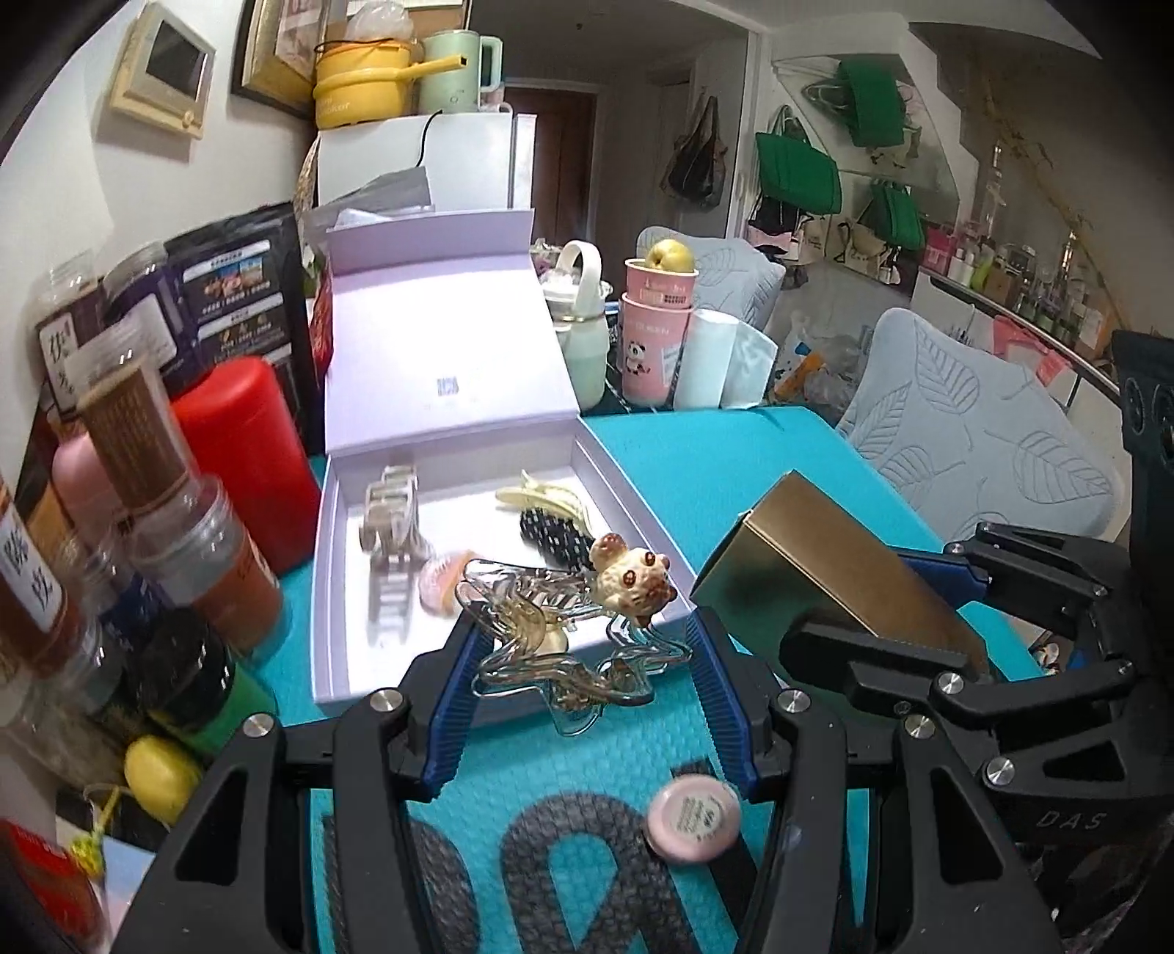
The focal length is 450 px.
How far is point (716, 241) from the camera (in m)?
0.785
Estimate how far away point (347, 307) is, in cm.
37.4
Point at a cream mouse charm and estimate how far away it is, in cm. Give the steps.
Position in the image: (633, 588)
Endpoints: (590, 560), (671, 600)
Apparent span = √((671 - 590)² + (600 - 560)²) = 90 px
Physical span ≈ 2.2 cm
Distance from the camera = focal length × physical span / apparent span = 450 × 2.2 / 90 = 11.0 cm
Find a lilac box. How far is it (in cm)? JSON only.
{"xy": [446, 379], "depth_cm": 37.3}
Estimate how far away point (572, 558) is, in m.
0.313
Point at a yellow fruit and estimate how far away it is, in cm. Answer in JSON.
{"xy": [670, 256], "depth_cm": 43.9}
